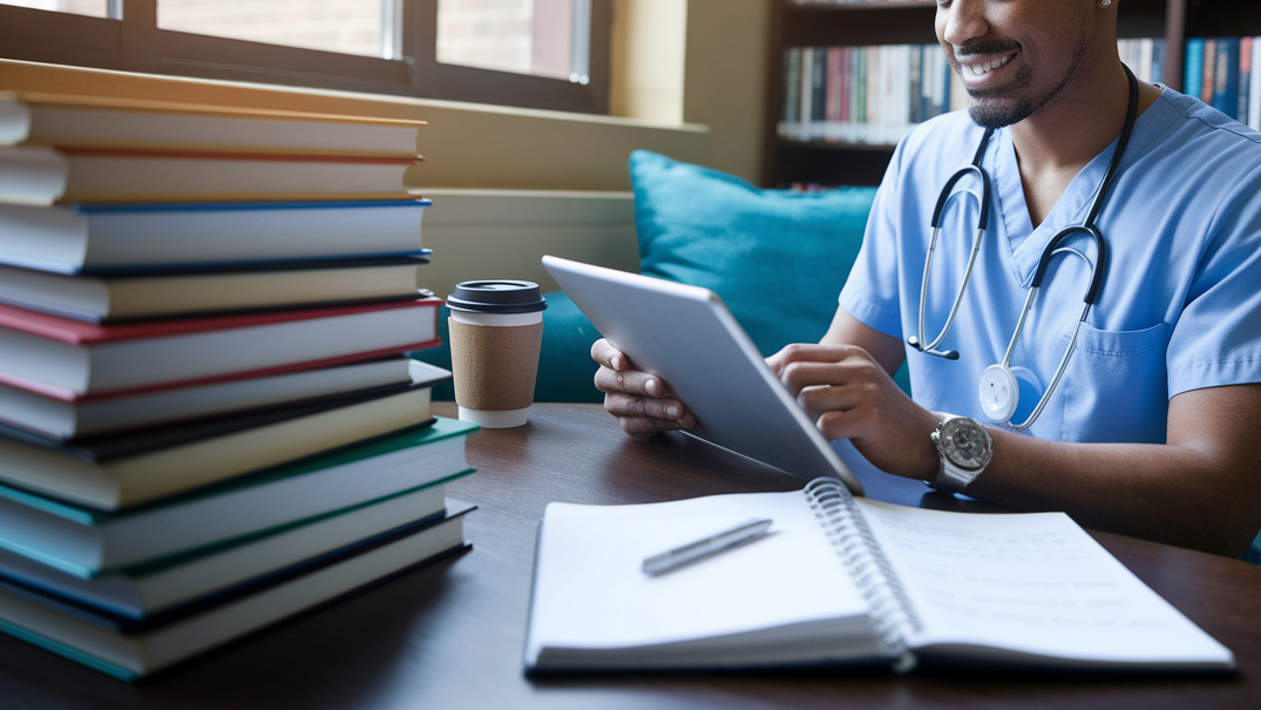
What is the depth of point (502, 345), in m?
0.939
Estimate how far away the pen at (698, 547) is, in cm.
57.9
